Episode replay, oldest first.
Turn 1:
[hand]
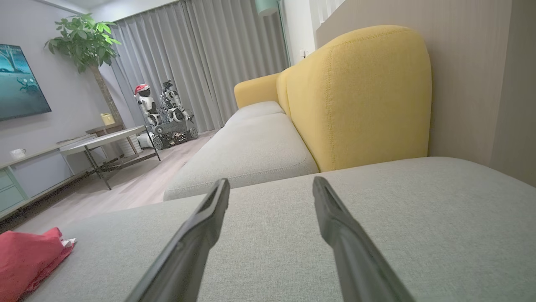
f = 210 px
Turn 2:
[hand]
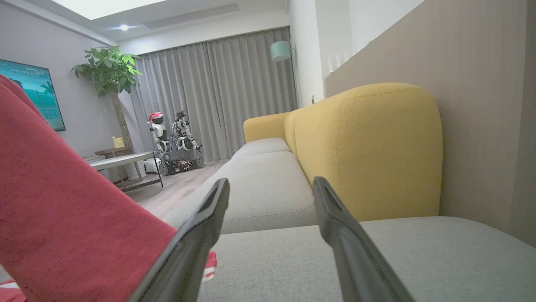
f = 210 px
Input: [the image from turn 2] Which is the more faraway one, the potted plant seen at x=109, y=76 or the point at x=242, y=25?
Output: My answer is the point at x=242, y=25.
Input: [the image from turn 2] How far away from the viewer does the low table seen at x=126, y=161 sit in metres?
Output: Close to 2.00 metres.
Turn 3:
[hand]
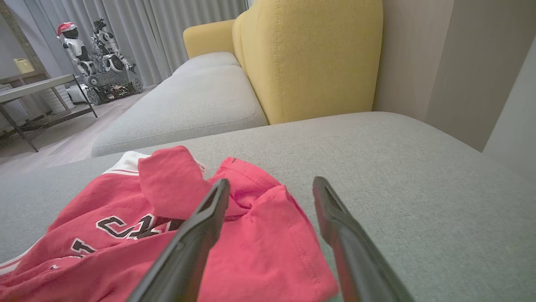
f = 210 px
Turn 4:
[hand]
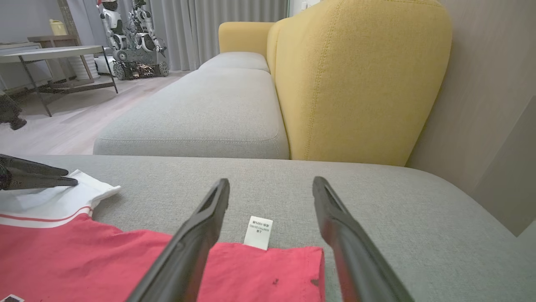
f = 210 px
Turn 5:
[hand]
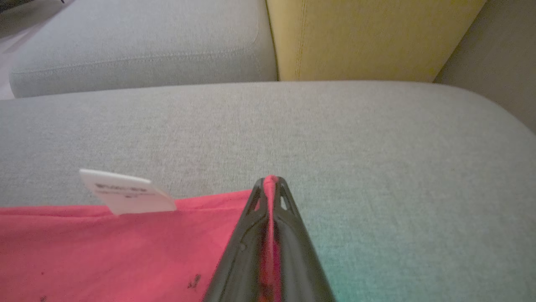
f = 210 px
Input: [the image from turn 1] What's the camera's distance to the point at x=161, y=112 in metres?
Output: That's 3.50 metres.
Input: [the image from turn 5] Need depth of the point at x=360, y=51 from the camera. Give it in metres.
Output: That's 0.33 metres.
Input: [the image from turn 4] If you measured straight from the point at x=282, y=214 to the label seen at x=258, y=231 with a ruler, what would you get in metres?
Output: Best guess: 0.05 metres.
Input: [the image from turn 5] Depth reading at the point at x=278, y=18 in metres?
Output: The point at x=278, y=18 sits about 0.38 metres away.
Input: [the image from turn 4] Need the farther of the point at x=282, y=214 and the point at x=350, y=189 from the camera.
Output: The point at x=350, y=189 sits farther back.
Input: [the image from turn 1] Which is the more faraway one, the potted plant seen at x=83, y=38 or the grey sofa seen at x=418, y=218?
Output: That would be the potted plant.
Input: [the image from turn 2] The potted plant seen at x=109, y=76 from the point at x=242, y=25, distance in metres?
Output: It's about 2.20 metres.
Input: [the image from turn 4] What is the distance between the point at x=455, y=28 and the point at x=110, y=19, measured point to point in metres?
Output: I get 3.80 metres.
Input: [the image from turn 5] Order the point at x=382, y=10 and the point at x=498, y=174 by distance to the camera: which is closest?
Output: That would be the point at x=498, y=174.
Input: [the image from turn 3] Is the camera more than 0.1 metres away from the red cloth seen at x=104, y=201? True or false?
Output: true
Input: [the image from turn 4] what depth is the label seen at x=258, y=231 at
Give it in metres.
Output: Estimated at 0.23 metres.
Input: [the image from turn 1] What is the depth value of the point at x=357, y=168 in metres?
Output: Somewhere near 0.50 metres.
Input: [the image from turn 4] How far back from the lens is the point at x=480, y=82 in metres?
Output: Depth: 0.38 metres.
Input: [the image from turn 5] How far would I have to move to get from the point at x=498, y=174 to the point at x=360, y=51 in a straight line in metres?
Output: Straight line: 0.25 metres.
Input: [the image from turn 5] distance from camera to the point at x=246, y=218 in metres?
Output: Approximately 0.08 metres.
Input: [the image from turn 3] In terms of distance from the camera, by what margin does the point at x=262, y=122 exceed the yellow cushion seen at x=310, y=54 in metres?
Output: by 0.17 metres
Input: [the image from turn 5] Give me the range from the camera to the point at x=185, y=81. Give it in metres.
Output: Roughly 0.39 metres.
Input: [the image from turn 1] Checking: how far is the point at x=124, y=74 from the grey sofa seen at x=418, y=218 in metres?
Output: 4.59 metres
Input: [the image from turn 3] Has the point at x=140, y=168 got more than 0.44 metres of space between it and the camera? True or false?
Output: false
